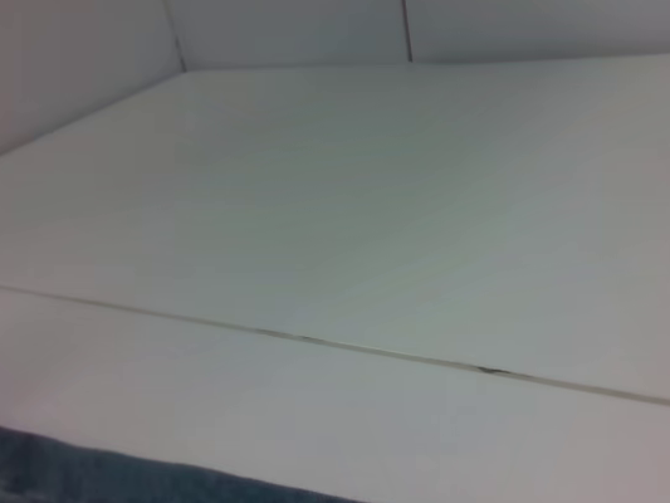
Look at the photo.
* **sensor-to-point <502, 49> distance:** 94.1 cm
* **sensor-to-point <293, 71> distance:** 112.4 cm
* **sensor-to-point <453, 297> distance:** 49.3 cm
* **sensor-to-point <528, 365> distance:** 41.2 cm
